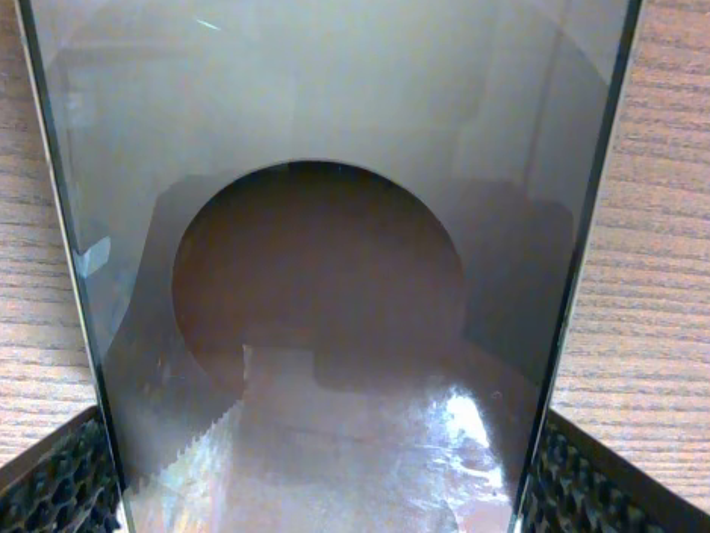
Q1. Quick one: fingertip distance to the phone? [cm]
A1. Around 5.5 centimetres.

